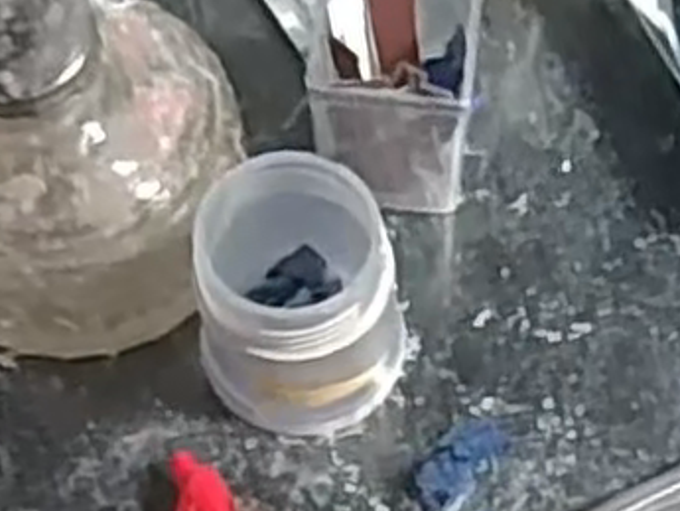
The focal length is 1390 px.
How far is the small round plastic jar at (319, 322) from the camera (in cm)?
29.0
